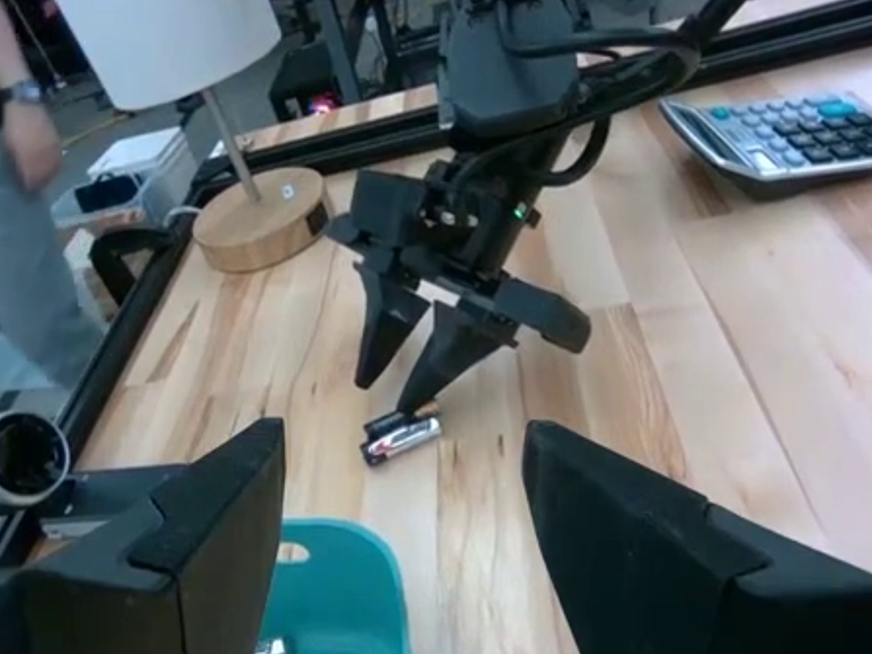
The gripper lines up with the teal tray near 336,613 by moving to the left.
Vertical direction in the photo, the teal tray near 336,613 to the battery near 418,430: up.
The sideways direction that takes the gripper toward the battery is right.
